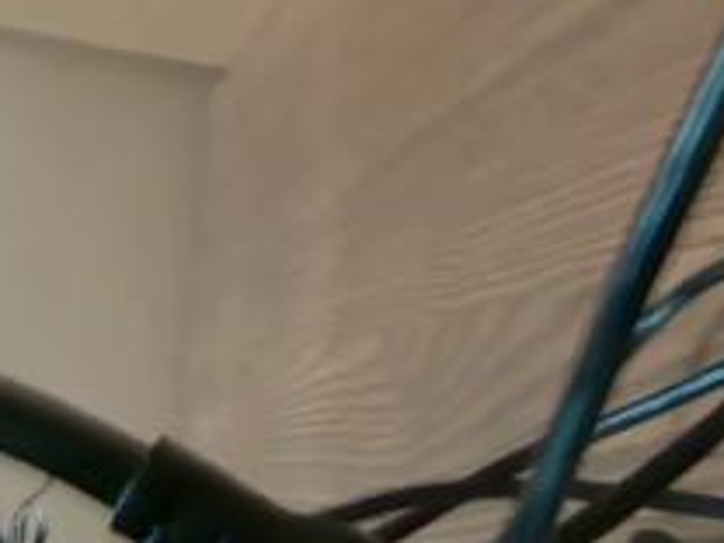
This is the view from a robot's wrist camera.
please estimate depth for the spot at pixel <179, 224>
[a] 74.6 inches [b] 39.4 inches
[b] 39.4 inches
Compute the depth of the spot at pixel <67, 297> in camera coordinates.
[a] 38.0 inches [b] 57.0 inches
[a] 38.0 inches
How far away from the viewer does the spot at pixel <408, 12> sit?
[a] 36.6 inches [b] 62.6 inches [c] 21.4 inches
[c] 21.4 inches
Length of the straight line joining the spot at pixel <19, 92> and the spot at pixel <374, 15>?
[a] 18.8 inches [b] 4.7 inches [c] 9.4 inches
[a] 18.8 inches
